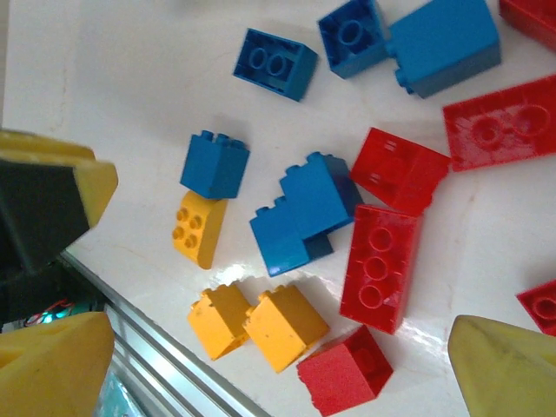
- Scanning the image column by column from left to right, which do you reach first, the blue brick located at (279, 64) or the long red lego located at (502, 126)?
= the blue brick
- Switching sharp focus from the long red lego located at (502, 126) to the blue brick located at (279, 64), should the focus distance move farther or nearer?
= farther
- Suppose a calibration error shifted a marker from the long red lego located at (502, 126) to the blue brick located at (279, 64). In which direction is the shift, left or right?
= left
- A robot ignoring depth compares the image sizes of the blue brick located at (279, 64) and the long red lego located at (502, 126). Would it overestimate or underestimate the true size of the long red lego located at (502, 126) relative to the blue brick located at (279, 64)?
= overestimate
